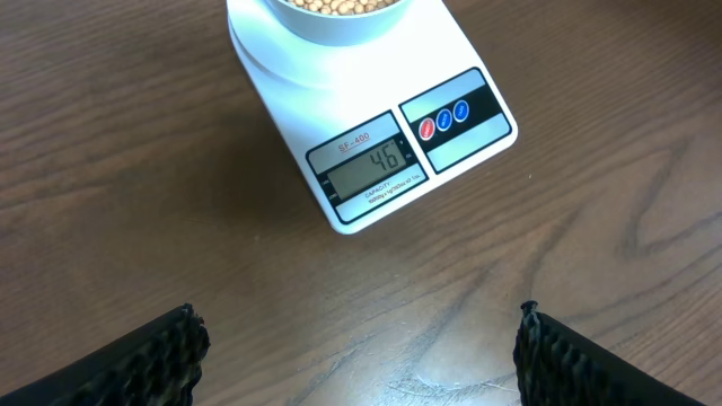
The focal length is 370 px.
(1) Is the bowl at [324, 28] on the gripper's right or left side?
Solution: left
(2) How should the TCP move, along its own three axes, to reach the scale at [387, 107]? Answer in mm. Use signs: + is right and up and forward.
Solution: +17, +20, +185
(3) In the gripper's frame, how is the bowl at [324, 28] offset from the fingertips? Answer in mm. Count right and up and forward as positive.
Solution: -22, +70, +159
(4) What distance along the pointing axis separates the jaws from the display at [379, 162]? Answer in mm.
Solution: 165
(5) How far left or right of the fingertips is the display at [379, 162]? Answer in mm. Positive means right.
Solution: +11
